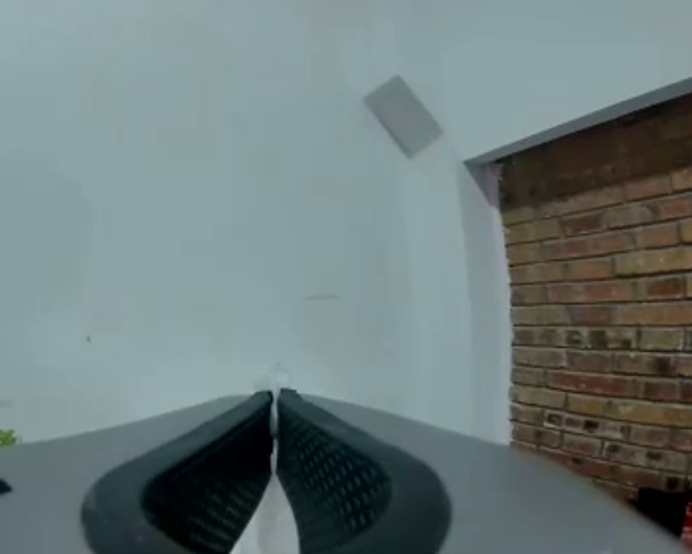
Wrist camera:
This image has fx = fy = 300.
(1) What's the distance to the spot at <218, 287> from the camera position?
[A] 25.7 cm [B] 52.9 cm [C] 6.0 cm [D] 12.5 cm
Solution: [B]
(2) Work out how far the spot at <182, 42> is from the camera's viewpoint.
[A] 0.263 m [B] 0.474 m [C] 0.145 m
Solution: [B]
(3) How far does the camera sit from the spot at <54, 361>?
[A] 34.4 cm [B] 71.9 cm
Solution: [A]
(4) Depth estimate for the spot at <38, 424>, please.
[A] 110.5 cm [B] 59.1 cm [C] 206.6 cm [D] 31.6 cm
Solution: [D]
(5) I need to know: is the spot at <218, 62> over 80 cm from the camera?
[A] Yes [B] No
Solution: [B]
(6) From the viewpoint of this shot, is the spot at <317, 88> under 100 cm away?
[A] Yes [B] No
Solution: [A]
